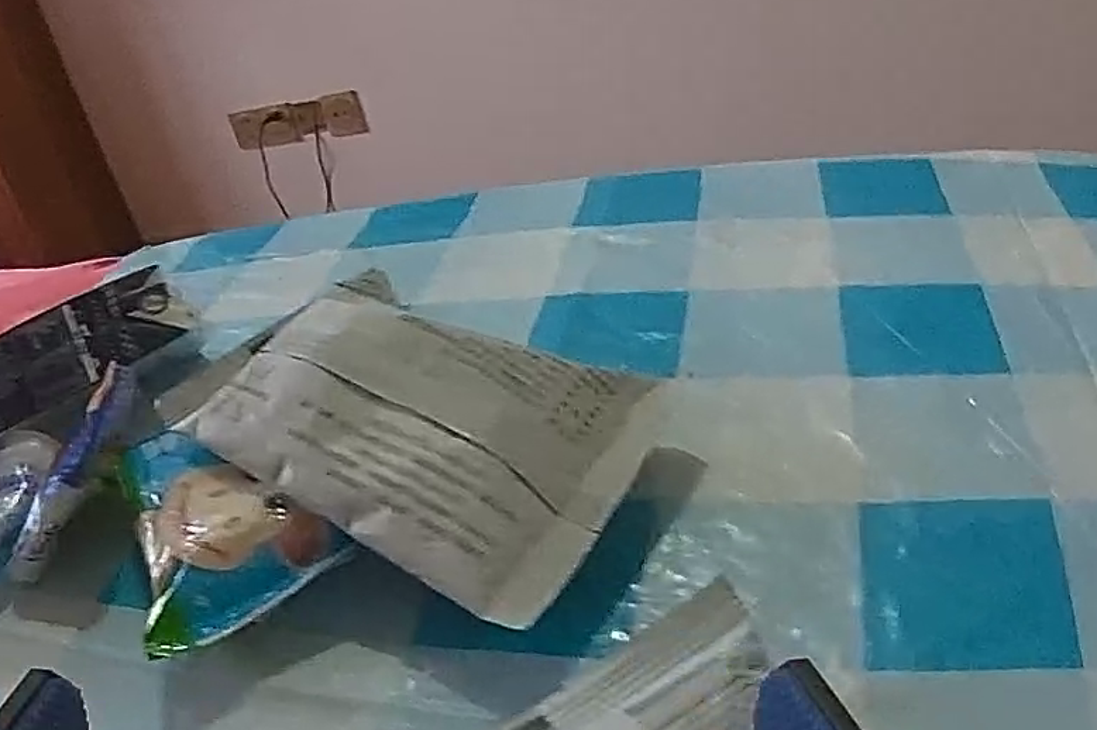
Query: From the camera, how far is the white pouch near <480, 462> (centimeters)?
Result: 21.3 cm
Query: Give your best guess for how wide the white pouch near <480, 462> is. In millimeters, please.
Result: 65 mm
